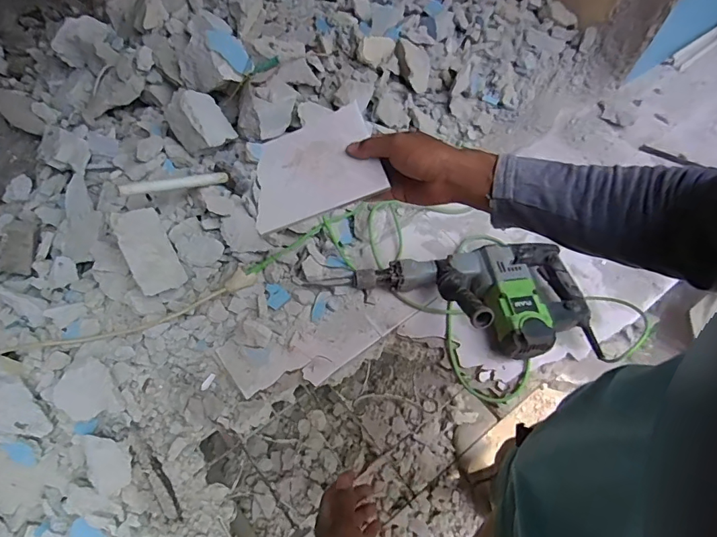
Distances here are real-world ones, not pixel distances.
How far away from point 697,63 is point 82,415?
2125 millimetres

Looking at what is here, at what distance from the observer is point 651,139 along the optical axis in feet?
4.630

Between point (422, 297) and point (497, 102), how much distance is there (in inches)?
29.58

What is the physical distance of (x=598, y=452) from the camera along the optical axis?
328mm

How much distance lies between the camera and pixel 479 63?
1.470m

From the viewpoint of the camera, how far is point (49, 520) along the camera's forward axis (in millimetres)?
977

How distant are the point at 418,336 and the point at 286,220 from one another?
1.809 ft

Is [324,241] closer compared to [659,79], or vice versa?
[324,241]

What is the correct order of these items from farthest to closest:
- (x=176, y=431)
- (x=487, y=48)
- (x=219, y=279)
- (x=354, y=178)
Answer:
(x=487, y=48)
(x=219, y=279)
(x=176, y=431)
(x=354, y=178)

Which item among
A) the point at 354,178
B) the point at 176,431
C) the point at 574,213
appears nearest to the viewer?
the point at 574,213

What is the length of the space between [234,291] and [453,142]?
2.581ft

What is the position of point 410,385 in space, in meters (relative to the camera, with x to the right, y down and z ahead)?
(0.172, 0.399, 1.557)

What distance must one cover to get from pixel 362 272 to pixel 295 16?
883mm

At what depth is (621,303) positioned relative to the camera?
1067 mm

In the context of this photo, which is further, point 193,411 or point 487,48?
point 487,48

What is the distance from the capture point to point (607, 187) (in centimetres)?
44.8

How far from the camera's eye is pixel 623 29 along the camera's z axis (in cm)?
145.2

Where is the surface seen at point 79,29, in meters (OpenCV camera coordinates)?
(-0.849, -0.726, 1.325)

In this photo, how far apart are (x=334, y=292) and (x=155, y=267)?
0.392 m

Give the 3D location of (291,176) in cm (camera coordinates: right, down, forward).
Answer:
(-8.6, -11.5, 56.6)

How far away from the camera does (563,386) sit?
5.251 feet

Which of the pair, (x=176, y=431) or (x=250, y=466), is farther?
(x=250, y=466)

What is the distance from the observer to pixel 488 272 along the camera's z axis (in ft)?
3.288
